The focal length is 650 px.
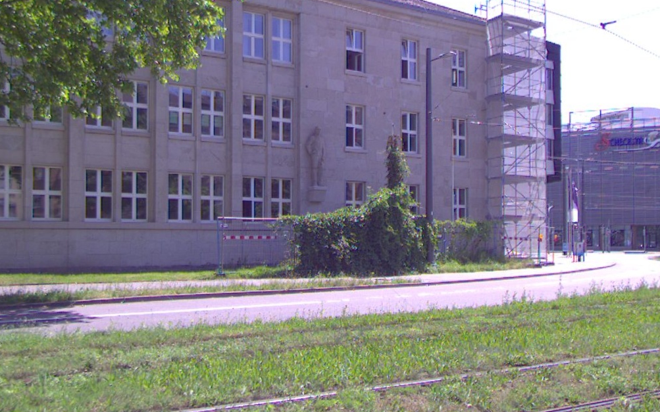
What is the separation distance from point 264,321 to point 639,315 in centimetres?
587

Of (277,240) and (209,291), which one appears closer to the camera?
(209,291)

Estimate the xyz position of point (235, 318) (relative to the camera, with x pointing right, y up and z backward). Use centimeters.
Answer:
(-137, -157, -931)

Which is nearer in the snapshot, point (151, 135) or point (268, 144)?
point (151, 135)

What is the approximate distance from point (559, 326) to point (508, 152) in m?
26.2

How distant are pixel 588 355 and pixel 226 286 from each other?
11078mm

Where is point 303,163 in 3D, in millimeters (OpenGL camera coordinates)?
(-1204, 1856, -29398)

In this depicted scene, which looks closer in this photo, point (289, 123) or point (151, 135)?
point (151, 135)

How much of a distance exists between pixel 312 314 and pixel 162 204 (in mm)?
17119

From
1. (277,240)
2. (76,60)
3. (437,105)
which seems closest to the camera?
(76,60)

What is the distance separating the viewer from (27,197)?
77.6ft

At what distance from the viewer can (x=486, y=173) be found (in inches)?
1350

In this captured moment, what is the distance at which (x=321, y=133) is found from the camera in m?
29.9

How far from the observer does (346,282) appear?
18.6 metres

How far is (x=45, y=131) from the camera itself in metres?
23.9

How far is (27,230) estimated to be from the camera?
23.1 m

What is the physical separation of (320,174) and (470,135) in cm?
952

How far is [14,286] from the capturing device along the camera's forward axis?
13941 mm

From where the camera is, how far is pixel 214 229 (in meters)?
21.8

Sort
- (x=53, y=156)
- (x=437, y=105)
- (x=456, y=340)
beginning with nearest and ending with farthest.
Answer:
(x=456, y=340), (x=53, y=156), (x=437, y=105)

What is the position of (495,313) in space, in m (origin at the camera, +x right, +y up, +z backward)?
(2.67, -1.69, -10.57)

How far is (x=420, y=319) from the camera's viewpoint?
9507 millimetres

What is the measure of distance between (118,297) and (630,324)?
32.2 ft
